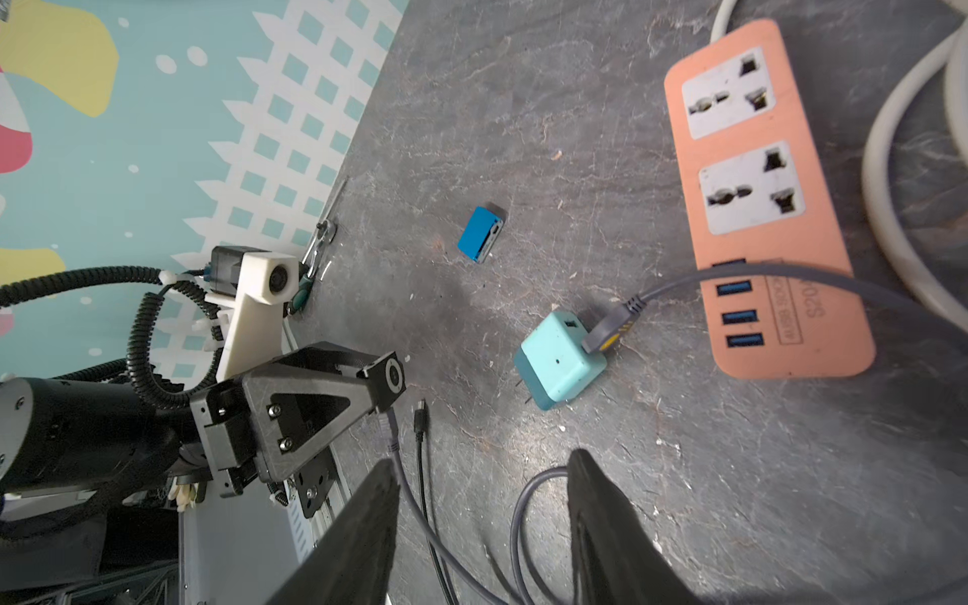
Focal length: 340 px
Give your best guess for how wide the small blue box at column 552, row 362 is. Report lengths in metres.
approximately 0.044m

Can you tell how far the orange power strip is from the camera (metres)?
approximately 0.155m

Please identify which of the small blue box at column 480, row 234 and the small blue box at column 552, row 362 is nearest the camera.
the small blue box at column 552, row 362

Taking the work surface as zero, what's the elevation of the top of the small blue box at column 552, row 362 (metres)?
approximately 0.030m

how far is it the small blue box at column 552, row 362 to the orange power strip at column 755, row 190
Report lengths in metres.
approximately 0.127m

